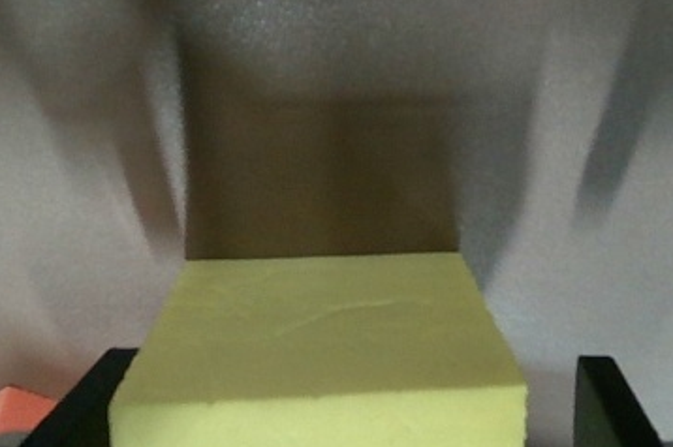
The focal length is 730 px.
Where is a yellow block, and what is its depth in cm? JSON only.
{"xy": [313, 408], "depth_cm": 11.1}
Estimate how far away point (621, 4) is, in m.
0.13
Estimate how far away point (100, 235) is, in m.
0.16
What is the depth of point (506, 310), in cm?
18.9
